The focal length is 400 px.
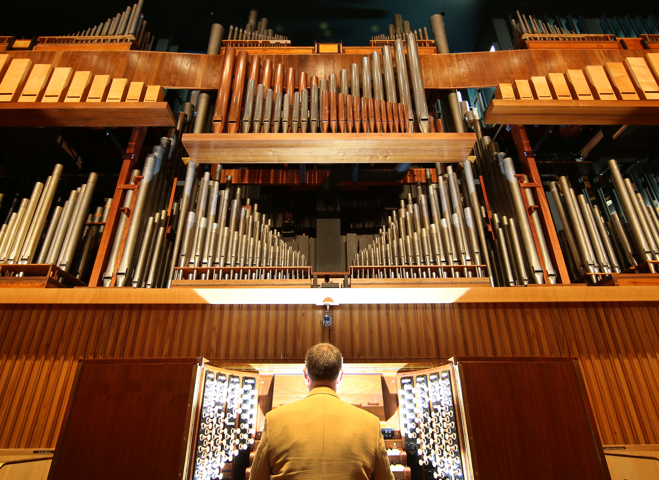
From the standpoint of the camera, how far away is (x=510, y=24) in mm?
6813

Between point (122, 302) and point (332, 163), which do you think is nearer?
point (122, 302)

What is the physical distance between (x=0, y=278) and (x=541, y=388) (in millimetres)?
4302

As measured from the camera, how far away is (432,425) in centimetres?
252

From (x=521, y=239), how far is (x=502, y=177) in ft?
2.61

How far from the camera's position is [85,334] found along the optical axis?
3.41 metres

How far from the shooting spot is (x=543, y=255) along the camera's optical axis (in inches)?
151

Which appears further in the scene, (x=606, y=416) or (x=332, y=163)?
(x=332, y=163)

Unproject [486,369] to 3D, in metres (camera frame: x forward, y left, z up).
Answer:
(2.30, -0.89, -0.73)

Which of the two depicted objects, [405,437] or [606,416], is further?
[606,416]

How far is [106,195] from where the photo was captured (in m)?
5.37

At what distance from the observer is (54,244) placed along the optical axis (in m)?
3.86

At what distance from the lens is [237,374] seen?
2.69 meters

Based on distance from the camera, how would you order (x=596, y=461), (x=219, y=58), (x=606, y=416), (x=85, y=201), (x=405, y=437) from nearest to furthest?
1. (x=596, y=461)
2. (x=405, y=437)
3. (x=606, y=416)
4. (x=85, y=201)
5. (x=219, y=58)

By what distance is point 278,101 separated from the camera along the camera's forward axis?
4.34 meters

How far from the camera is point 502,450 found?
84.0 inches

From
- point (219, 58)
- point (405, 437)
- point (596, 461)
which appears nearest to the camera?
point (596, 461)

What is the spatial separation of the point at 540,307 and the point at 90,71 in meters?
5.73

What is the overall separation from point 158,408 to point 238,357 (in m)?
1.19

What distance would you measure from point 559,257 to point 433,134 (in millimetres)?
1657

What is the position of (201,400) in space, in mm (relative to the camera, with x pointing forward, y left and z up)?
(2314, 737, -923)

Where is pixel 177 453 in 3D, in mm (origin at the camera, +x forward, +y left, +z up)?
(2102, 795, -1114)

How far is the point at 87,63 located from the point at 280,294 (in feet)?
13.8
